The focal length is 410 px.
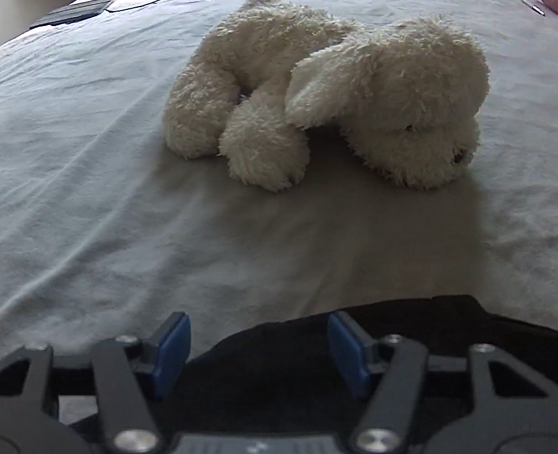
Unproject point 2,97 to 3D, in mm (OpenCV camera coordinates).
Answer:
(-461, -218, 555)

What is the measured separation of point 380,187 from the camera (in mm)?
298

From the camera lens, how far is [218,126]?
0.32 m

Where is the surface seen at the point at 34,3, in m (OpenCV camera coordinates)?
(-1.204, -1.121, 1.574)

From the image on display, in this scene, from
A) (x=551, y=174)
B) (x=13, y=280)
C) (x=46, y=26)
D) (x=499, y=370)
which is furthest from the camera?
(x=46, y=26)

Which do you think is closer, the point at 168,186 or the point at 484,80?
the point at 484,80

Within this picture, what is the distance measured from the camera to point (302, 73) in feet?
0.94

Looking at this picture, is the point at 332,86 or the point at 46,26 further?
the point at 46,26

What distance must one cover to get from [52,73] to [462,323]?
2.344 ft

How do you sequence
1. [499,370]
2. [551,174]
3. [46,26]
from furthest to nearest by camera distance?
[46,26] → [551,174] → [499,370]

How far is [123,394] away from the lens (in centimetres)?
7.3

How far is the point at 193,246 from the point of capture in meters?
0.26

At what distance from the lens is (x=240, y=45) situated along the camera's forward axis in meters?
0.35

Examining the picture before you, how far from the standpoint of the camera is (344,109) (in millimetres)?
255

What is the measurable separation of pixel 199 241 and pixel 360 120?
0.14 meters

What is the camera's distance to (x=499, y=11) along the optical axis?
74.9 cm

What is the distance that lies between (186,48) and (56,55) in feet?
1.09

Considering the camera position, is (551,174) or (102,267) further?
(551,174)

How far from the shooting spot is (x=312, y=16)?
328 millimetres

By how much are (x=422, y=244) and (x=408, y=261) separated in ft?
0.06

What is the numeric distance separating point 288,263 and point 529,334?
14.4 centimetres

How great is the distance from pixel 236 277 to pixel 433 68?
184 millimetres

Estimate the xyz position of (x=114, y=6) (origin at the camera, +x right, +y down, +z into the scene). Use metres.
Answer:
(-0.472, -0.641, 1.011)
